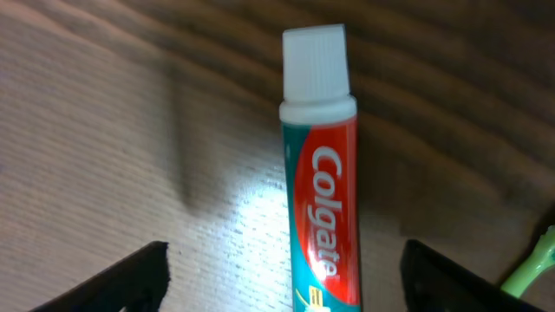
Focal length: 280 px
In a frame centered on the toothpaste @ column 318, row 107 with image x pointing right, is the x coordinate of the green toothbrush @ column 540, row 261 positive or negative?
Positive.

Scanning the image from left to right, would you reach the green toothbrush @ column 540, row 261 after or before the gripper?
After.

